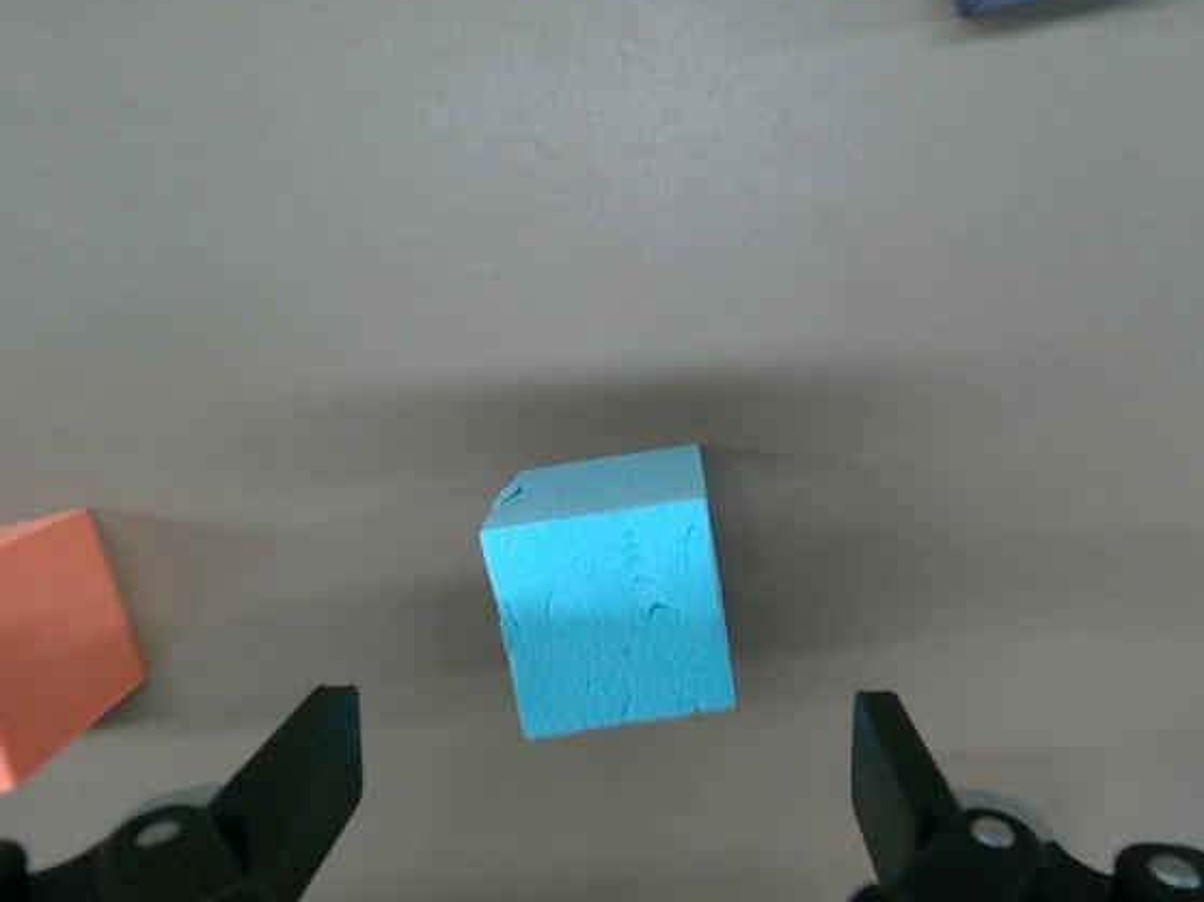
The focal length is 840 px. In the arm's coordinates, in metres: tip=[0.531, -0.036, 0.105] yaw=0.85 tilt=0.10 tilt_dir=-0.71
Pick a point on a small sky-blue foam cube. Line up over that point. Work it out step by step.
Small sky-blue foam cube: at (600, 562)
Spot straight below the gripper: (622, 601)
Error right in the picture ≈ -0.005 m
Error up in the picture ≈ 0.010 m
Picture right, in the arm's axes = (cos(yaw), sin(yaw)) = (cos(0.85), sin(0.85)) = (0.660, 0.751)
Picture up, in the arm's axes = (-sin(yaw), cos(yaw)) = (-0.751, 0.660)
Move = error right × picture right + error up × picture up = -0.005 × (0.660, 0.751) + 0.010 × (-0.751, 0.660) = (-0.011, 0.003) m
Target = tip + move = (0.531, -0.036) + (-0.011, 0.003) = (0.520, -0.033) m
Length of the move = √((-0.011)² + 0.003²) = 0.011 m
Lined up already (within 0.02 m)? 0.011 < 0.02, so yes
